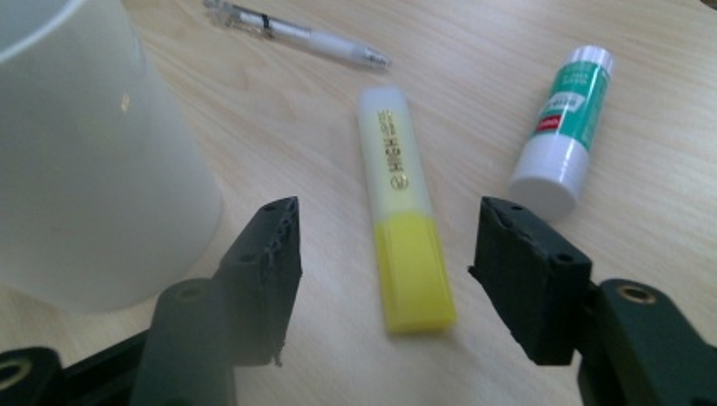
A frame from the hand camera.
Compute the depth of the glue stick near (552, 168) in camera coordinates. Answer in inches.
roughly 5.4 inches

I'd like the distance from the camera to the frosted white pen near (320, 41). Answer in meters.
roughly 0.221 meters

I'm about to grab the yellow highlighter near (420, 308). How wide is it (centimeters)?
roughly 2.3 centimeters

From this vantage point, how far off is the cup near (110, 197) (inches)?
roughly 4.1 inches

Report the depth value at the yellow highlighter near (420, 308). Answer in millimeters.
roughly 121 millimeters

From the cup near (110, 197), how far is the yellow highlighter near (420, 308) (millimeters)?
roughly 100 millimeters

